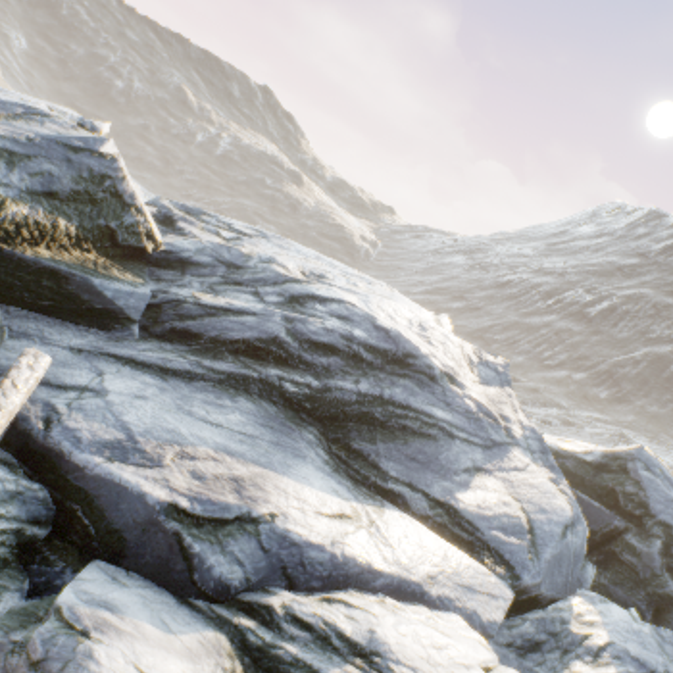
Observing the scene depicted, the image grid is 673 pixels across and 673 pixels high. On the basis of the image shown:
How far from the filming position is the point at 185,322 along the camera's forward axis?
49.6 ft

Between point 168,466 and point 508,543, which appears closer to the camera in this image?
point 168,466

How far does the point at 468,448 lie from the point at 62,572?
1021 centimetres

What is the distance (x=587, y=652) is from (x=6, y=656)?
1180cm

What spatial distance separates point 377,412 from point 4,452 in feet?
27.3

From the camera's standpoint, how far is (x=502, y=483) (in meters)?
16.0

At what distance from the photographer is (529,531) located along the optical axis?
14.7 metres

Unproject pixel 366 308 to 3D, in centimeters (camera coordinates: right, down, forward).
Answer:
(98, -86, 1866)

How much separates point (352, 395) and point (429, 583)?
544 centimetres

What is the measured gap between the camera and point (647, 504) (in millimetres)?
20259

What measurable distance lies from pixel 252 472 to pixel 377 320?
7647mm

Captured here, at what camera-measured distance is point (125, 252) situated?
1679 cm

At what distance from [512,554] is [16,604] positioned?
31.5 feet

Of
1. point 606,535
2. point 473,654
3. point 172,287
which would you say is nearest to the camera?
point 473,654

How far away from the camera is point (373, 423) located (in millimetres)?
15808

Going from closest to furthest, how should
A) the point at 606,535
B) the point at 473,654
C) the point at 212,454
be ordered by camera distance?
the point at 473,654
the point at 212,454
the point at 606,535

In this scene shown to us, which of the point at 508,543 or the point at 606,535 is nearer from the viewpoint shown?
the point at 508,543

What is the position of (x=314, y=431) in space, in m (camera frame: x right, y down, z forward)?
(-0.44, 2.20, 14.59)

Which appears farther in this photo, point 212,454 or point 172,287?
point 172,287

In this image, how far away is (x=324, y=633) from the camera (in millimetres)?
8796

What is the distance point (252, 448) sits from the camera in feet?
40.8

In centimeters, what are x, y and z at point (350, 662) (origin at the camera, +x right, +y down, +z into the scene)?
(24, 432, 841)

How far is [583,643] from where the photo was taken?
14.0m
